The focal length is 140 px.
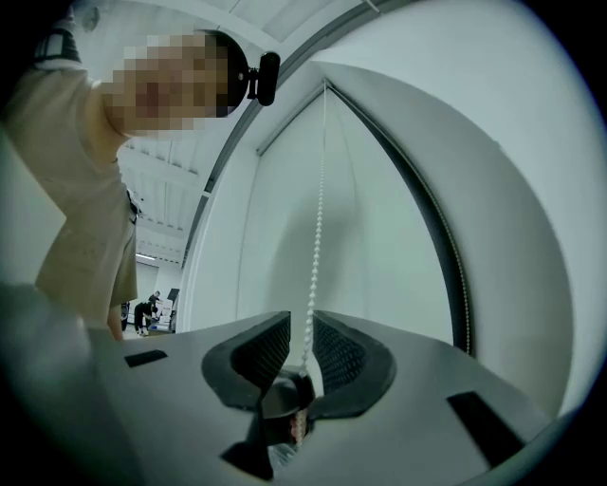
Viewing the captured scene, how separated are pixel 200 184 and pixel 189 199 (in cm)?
42.1

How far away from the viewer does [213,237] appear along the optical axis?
678 millimetres

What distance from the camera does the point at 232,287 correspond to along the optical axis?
66.3cm

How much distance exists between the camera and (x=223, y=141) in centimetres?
116.2

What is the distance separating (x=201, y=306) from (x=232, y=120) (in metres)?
1.458

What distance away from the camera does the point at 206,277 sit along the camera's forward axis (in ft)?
1.918

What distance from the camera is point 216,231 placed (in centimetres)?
70.1

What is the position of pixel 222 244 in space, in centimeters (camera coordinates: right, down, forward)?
(-42.6, 2.6, 70.2)

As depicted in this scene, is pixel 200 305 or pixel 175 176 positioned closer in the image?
pixel 200 305

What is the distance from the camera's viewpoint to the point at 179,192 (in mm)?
1632

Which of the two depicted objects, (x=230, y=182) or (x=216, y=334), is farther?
(x=230, y=182)

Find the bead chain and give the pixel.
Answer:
(314, 275)

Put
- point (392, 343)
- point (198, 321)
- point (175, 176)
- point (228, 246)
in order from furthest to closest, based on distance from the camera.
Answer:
point (175, 176) > point (228, 246) > point (198, 321) > point (392, 343)

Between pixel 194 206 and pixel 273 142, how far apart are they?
5.532ft

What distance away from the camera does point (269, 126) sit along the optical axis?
0.986 m

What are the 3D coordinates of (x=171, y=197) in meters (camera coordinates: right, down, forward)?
(-2.008, -0.635, 1.688)

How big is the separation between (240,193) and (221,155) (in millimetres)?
839

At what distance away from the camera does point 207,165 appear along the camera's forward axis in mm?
1367
